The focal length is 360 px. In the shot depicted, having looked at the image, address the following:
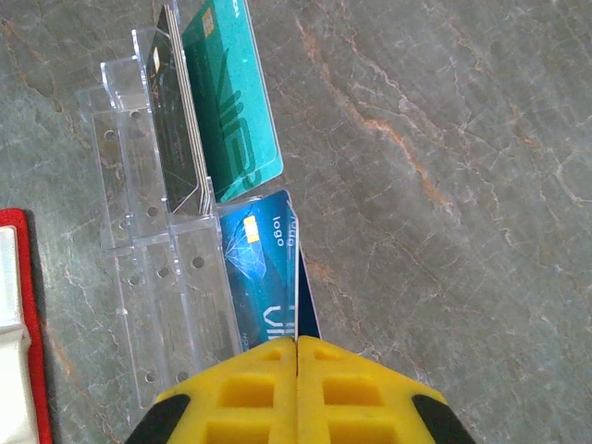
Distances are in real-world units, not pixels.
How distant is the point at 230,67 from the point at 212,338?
164 millimetres

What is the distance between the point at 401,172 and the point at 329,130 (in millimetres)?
60

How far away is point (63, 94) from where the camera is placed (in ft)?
0.803

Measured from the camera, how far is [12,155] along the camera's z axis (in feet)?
0.776

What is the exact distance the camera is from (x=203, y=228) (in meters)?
0.241

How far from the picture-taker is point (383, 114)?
26.5 cm

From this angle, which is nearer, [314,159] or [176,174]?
[176,174]

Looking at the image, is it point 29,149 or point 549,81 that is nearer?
point 29,149

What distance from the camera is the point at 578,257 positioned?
265 mm

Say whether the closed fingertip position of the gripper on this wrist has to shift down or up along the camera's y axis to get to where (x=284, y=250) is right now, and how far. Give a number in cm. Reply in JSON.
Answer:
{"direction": "up", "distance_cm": 2.3}

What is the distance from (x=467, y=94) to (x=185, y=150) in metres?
0.221

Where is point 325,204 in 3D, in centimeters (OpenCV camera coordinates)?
(1.8, -1.0, 25.2)

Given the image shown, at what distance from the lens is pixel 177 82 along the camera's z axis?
15.7 centimetres

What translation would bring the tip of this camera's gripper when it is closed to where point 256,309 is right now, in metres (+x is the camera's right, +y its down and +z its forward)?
(-0.019, 0.004, 0.063)

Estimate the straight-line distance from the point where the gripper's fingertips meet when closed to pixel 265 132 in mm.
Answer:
85

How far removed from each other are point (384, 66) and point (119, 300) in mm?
248

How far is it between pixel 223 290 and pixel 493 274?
19.0 centimetres

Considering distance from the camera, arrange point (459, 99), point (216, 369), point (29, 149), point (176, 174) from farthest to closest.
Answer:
point (459, 99)
point (29, 149)
point (176, 174)
point (216, 369)

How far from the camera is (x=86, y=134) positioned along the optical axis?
0.243 metres

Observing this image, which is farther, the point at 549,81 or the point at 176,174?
the point at 549,81

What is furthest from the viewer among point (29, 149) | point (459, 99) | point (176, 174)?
point (459, 99)

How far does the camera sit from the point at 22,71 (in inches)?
9.62

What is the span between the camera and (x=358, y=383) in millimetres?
71

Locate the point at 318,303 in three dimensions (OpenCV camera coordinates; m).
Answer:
(0.013, 0.057, 0.242)

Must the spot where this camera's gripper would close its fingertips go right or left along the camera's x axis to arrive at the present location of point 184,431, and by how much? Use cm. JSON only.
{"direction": "left", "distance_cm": 1.8}

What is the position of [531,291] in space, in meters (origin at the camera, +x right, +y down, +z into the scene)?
(0.167, 0.052, 0.258)
